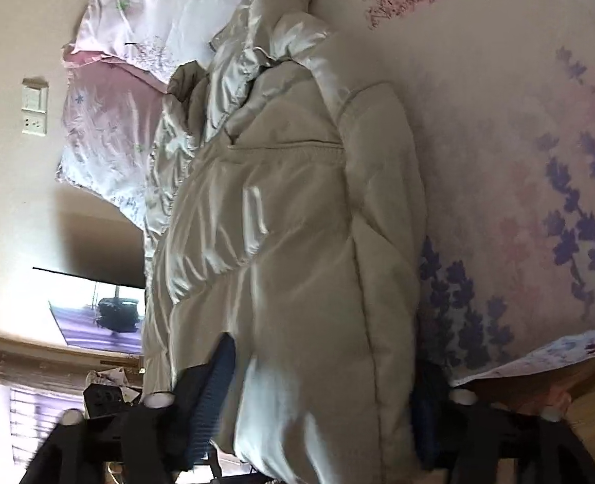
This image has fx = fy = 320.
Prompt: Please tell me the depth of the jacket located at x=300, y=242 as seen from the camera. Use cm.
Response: 11.5

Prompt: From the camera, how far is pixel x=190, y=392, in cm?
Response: 7.9

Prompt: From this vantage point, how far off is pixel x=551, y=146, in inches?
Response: 3.3

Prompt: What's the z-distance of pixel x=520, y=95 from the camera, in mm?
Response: 93

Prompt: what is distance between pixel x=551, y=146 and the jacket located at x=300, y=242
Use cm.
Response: 10.2

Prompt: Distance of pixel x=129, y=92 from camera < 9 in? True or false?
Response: False

